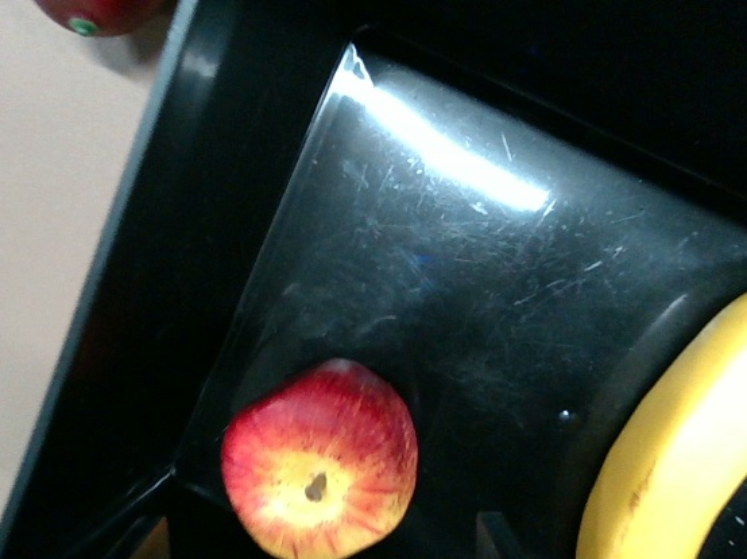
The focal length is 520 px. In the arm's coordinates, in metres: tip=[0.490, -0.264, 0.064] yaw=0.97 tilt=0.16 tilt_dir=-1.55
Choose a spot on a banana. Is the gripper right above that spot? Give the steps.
Banana: pixel (703, 427)
Where the gripper would land: (329, 515)
Gap right in the picture ~ 0.126 m
Gap up in the picture ~ 0.022 m
Picture right, in the arm's axes = (cos(yaw), sin(yaw)) = (cos(0.97), sin(0.97)) = (0.565, 0.825)
Picture up, in the arm's axes = (-sin(yaw), cos(yaw)) = (-0.825, 0.565)
Move = gap right * picture right + gap up * picture up = 0.126 * (0.565, 0.825) + 0.022 * (-0.825, 0.565) = (0.053, 0.116) m
Goal = tip + move = (0.490, -0.264) + (0.053, 0.116) = (0.543, -0.148) m
Length of the move = sqrt(0.053**2 + 0.116**2) = 0.128 m
Lined up (within 0.02 m)? 0.128 >= 0.02, so no
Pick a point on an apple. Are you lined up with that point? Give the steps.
Apple: pixel (320, 457)
Where the gripper would land: (329, 515)
Gap right in the picture ~ -0.003 m
Gap up in the picture ~ 0.020 m
Picture right, in the arm's axes = (cos(yaw), sin(yaw)) = (cos(0.97), sin(0.97)) = (0.565, 0.825)
Picture up, in the arm's axes = (-sin(yaw), cos(yaw)) = (-0.825, 0.565)
Move = gap right * picture right + gap up * picture up = -0.003 * (0.565, 0.825) + 0.020 * (-0.825, 0.565) = (-0.018, 0.009) m
Goal = tip + move = (0.490, -0.264) + (-0.018, 0.009) = (0.472, -0.255) m
Length of the move = sqrt((-0.018)**2 + 0.009**2) = 0.02012 m
Lined up (within 0.02 m)? 0.02012 >= 0.02, so no
